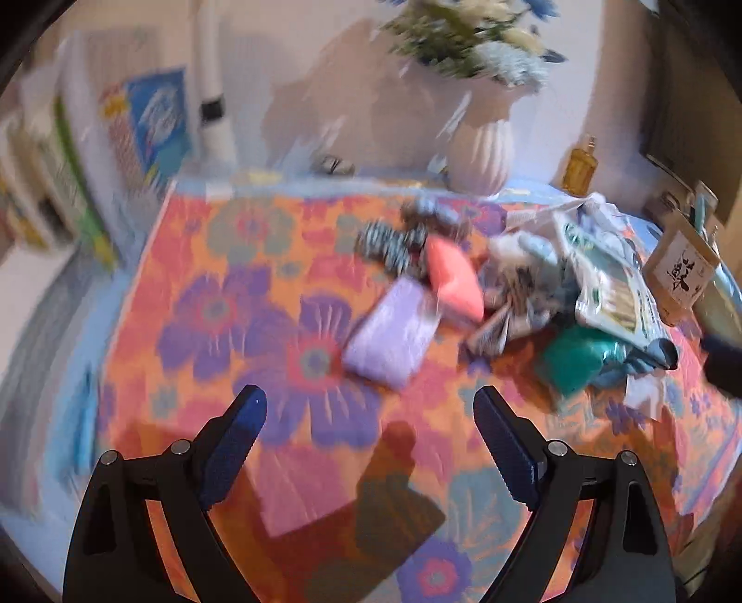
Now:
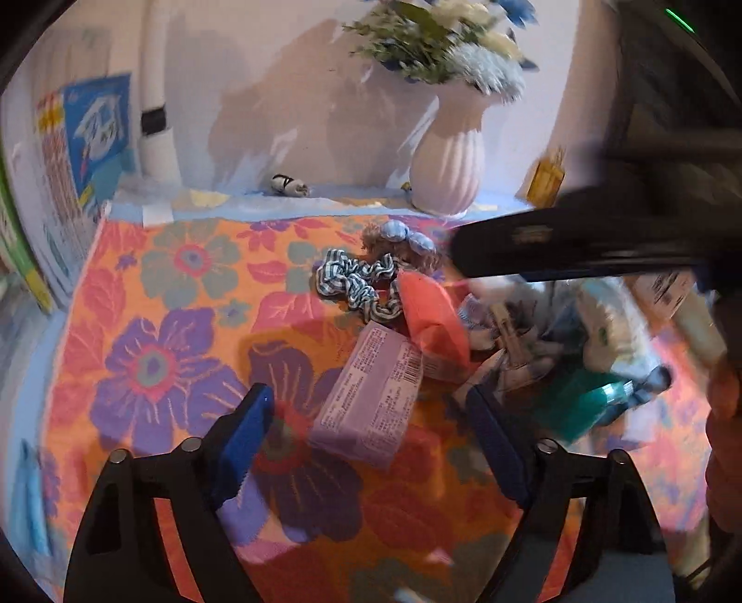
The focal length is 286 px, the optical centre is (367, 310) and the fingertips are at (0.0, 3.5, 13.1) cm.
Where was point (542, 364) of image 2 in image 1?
[542, 317]
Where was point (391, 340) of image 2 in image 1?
[416, 293]
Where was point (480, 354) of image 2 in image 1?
[492, 309]
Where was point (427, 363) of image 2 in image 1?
[445, 314]
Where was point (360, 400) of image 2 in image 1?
[385, 333]
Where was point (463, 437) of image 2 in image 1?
[472, 378]
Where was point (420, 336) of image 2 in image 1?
[439, 289]
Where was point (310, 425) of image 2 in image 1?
[344, 355]
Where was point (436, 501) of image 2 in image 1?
[443, 428]
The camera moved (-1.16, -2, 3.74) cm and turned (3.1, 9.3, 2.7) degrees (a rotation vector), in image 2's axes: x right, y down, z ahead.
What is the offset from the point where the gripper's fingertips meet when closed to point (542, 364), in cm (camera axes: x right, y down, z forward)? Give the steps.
Match in image 1: (542, 317)
Lens distortion: noticeable, but triangulation still works here
Corrected for the turn = (542, 317) rotated by (-3.1, -9.3, -2.7) degrees = (484, 325)
Disparity in x = 484 - 542 = -58 px
Pixels from centre = 484 - 367 = 117 px
Depth = (focal length · move right - pixels from centre · move ahead) / disparity = (286 · (-1.16) - 117 · 3.74) / (-58) = (-331.76 - 437.58) / (-58) = -769.34 / (-58) = 13.3 cm
Right of the camera ≈ 9.6 cm
Down from the camera ≈ 3.0 cm
From the fingertips = (right, down, depth) - fingertips = (9.6, 3.0, 13.3) - (0.0, 3.5, 13.1) = (9.6, -0.5, 0.2) cm
Between the fingers? no
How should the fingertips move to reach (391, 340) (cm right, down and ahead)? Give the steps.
Match in image 1: (416, 293)
Lens distortion: small
Corrected for the turn = (416, 293) rotated by (-3.1, -9.3, -2.7) degrees = (369, 307)
Disparity in y = 307 - 340 = -33 px
Pixels from centre = 307 - 310 = -3 px
Depth = (focal length · move down - pixels from centre · move ahead) / disparity = (286 · (-2) - (-3) · 3.74) / (-33) = (-572 - (-11.22)) / (-33) = -560.78 / (-33) = 17.0 cm
Right of the camera = (x - centre x) · depth / focal length = (391 - 367) · 17.0 / 286 = 1.4 cm
Down from the camera = (y - centre y) · depth / focal length = (340 - 310) · 17.0 / 286 = 1.8 cm
From the fingertips = (right, down, depth) - fingertips = (1.4, 1.8, 17.0) - (0.0, 3.5, 13.1) = (1.4, -1.7, 3.9) cm
Between the fingers? no
